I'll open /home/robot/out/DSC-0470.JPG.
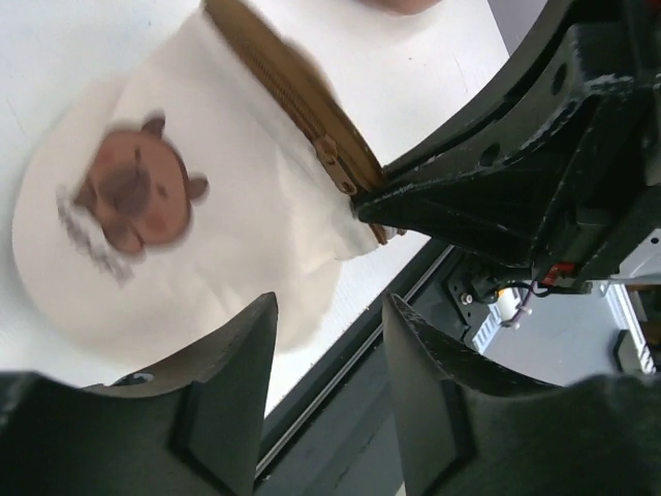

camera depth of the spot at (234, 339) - 3.9 inches
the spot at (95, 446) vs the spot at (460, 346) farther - the spot at (460, 346)
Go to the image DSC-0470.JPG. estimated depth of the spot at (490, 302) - 20.0 inches
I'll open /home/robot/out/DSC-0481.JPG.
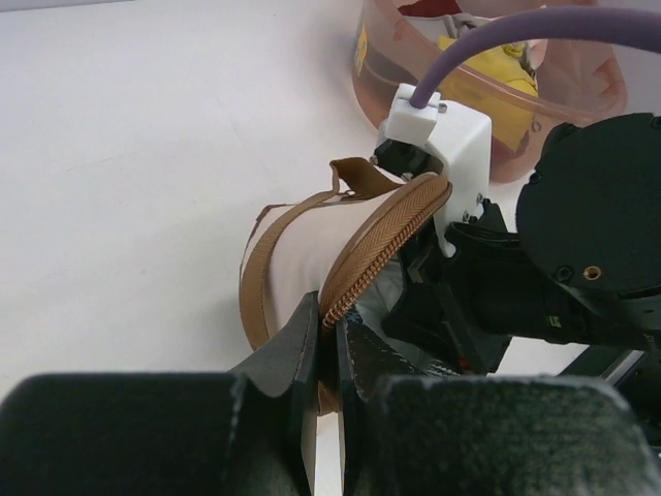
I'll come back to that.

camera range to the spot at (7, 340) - 12.8 inches
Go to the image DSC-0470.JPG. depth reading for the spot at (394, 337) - 4.8 inches
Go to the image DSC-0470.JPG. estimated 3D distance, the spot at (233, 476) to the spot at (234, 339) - 1.2 inches
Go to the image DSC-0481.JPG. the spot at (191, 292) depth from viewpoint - 15.0 inches
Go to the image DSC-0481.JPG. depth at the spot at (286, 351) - 3.6 inches
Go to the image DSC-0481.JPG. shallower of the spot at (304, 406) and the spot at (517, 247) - the spot at (304, 406)
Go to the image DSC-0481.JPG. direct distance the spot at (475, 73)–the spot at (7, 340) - 19.1 inches
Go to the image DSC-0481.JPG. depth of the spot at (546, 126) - 18.1 inches
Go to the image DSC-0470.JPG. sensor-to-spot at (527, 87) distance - 5.3 inches
